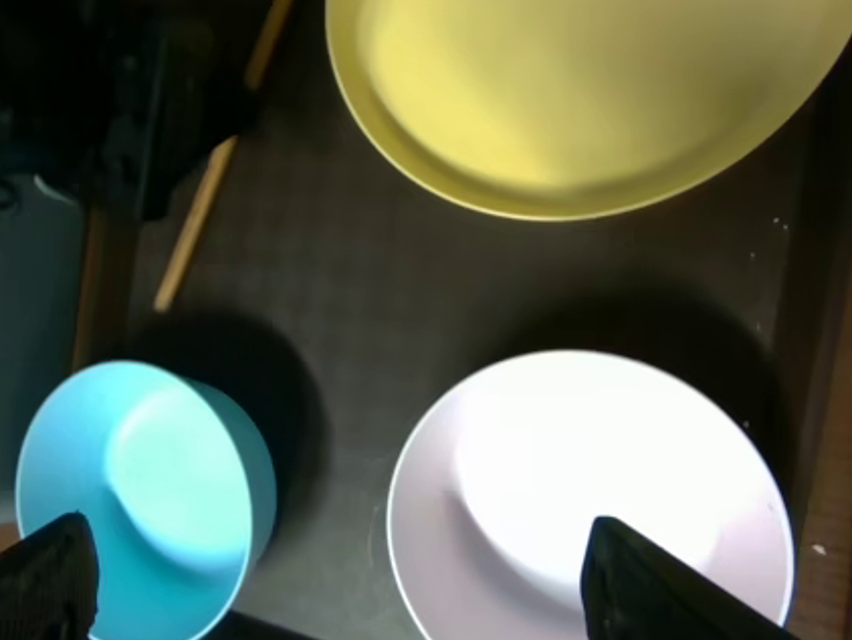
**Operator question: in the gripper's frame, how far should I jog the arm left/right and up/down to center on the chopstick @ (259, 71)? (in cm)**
It's 3.5 centimeters left and 5.6 centimeters up.

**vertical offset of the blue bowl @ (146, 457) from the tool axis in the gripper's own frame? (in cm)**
It's 11.3 centimeters down.

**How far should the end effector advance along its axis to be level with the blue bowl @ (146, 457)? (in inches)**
Around 7.4 inches to go.

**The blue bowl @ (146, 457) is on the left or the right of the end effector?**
left

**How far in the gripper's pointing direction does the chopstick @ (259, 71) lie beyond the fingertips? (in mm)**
Something like 250 millimeters.

